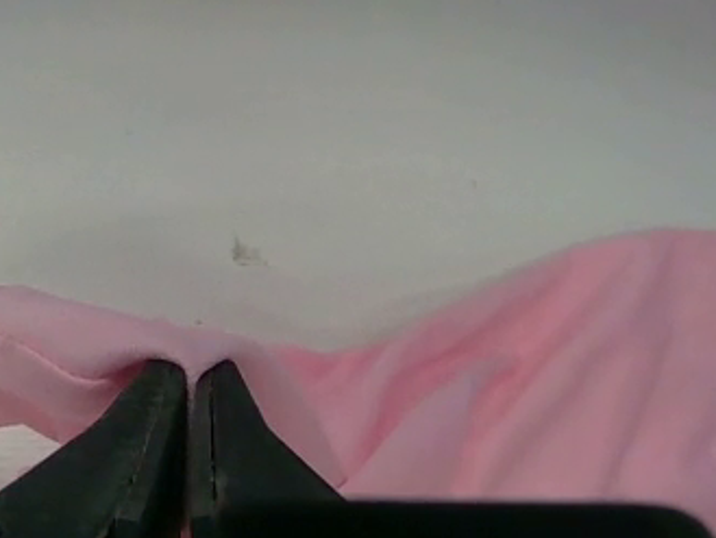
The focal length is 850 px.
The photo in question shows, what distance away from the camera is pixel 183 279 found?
1.355 ft

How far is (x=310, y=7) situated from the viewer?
19.66 inches

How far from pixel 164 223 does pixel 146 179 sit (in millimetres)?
26

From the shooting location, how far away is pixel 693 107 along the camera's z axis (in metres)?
0.560

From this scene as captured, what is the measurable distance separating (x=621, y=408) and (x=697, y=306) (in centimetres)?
8.4

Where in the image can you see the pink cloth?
[16,364]

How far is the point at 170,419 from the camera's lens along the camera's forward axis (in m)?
0.109

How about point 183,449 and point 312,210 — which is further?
point 312,210

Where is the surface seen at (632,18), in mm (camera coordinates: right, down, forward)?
(172, -159, 575)

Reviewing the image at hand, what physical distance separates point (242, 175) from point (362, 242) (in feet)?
0.236

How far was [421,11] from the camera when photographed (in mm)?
524

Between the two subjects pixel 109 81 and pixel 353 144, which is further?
pixel 353 144

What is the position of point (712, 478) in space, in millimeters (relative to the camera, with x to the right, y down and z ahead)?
(179, 107, 463)

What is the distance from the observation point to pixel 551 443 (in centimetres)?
43.9

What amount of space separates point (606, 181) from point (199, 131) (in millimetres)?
237

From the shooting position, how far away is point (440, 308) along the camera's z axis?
0.452 meters

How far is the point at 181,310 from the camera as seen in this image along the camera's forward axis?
0.407m
